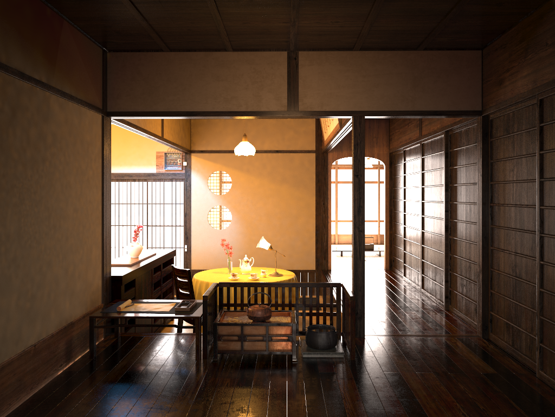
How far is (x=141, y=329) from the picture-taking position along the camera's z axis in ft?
17.0

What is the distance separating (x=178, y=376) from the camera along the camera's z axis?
3426mm

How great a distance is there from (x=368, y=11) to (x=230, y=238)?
5.44 m

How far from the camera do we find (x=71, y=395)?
10.1ft

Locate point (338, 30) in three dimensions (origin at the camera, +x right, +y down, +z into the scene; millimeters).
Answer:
(488, -1314, 3847)

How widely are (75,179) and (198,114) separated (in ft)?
4.00

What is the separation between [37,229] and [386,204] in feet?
20.0

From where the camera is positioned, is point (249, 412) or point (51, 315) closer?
point (249, 412)

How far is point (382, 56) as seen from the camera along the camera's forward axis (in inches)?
172

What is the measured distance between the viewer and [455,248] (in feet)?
17.2

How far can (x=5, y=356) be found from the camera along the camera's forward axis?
2826mm

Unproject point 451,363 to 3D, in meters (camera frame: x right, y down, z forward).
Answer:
(1.33, 1.29, 3.68)

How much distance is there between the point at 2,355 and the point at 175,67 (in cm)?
272

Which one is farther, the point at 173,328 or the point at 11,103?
the point at 173,328

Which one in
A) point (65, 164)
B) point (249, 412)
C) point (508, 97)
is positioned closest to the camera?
point (249, 412)

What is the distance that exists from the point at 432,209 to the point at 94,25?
424 centimetres

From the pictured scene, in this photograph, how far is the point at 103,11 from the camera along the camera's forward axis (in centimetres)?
345

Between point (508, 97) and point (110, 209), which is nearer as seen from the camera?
point (508, 97)

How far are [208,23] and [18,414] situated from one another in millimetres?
2920

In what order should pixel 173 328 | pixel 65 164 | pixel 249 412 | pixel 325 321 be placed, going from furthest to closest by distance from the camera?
pixel 173 328 > pixel 325 321 > pixel 65 164 > pixel 249 412

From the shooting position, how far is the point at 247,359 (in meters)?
3.78

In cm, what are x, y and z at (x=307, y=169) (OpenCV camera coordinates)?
(52, -43, 825)

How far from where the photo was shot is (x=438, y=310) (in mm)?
5369
